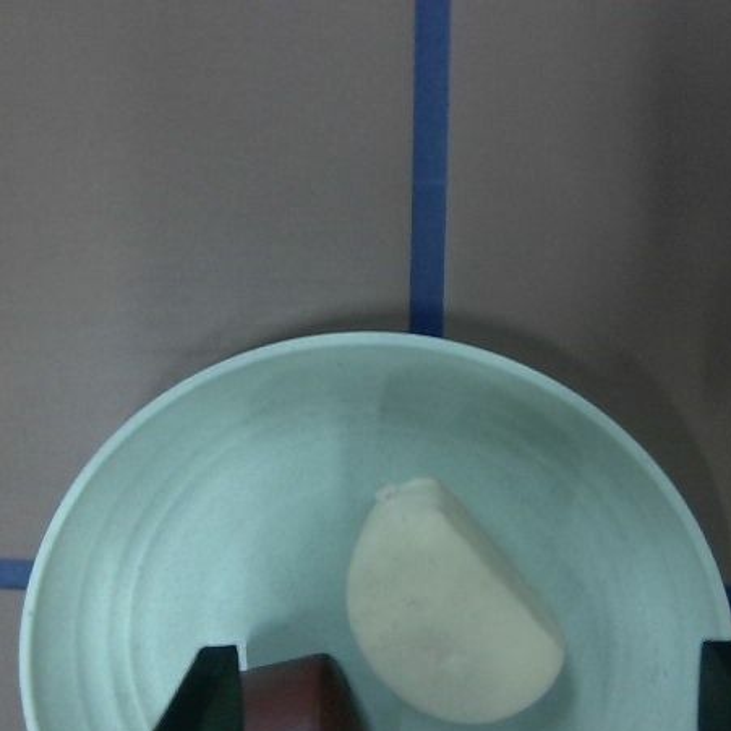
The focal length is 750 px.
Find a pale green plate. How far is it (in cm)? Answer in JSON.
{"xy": [205, 527], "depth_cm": 22.7}
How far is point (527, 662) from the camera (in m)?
0.211
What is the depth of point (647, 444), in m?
0.222
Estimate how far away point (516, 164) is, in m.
0.212
